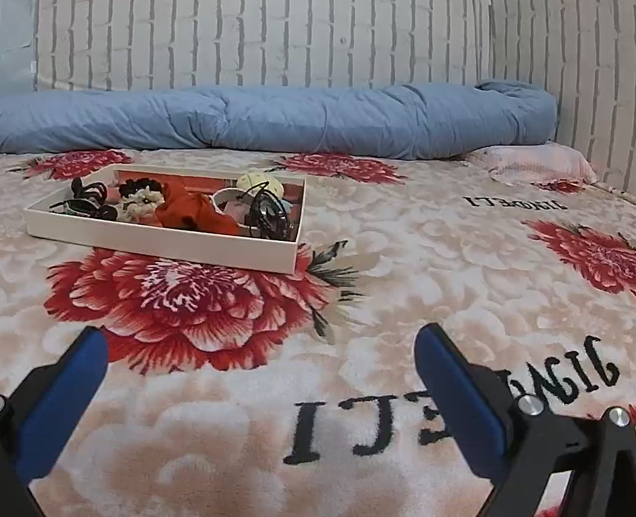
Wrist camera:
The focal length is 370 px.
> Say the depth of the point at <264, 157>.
It's roughly 82.0cm from the lens.
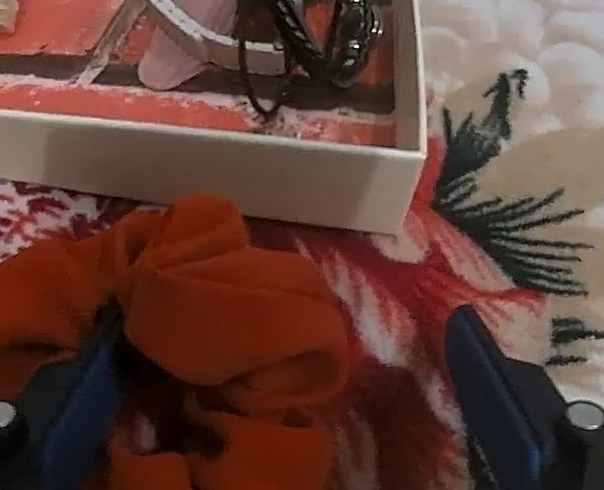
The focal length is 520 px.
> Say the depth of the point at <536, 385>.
It's roughly 8.5cm from the lens.
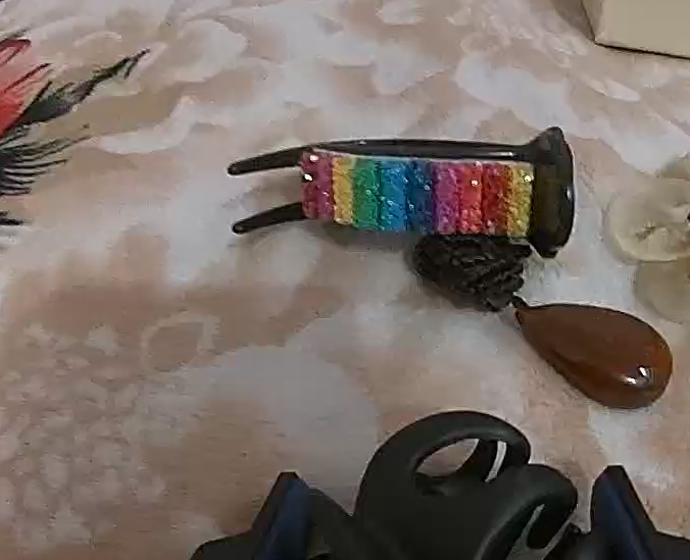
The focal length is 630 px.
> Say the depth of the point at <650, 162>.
It's roughly 18.7cm from the lens.
